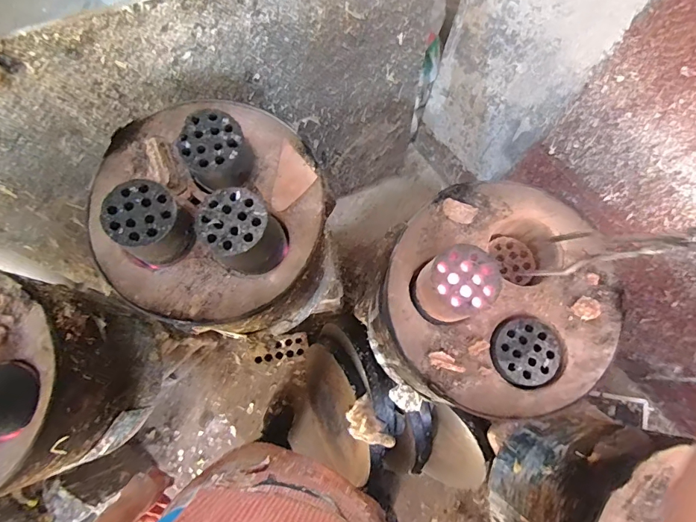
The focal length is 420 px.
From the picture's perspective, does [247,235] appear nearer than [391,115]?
Yes

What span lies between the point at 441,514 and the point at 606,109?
1222mm

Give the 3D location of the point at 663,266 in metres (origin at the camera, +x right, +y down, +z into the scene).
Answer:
(0.727, 0.013, 0.963)

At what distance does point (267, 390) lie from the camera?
1391mm

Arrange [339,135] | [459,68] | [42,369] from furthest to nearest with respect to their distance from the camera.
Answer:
1. [339,135]
2. [459,68]
3. [42,369]

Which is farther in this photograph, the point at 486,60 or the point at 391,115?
the point at 391,115

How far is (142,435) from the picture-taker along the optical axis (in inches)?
54.18

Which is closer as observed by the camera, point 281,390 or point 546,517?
point 546,517

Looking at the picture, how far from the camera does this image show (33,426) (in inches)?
26.86

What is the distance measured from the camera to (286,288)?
2.099 ft

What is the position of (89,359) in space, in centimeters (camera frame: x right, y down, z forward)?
(-44.4, 17.0, 73.2)

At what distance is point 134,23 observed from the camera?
0.710 m

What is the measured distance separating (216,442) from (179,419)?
0.484ft

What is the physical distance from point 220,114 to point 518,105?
71.5 cm

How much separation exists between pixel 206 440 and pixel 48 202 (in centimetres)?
83.7

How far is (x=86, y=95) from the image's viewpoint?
2.631 ft

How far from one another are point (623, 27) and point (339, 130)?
2.246ft

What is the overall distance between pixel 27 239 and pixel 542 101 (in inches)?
52.79

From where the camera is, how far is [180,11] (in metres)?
0.718

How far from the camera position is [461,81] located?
3.654 feet

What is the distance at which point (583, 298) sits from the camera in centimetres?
65.4

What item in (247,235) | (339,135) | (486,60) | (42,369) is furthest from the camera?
(339,135)

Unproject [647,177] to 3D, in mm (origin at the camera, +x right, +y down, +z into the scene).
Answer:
(588, -163, 822)
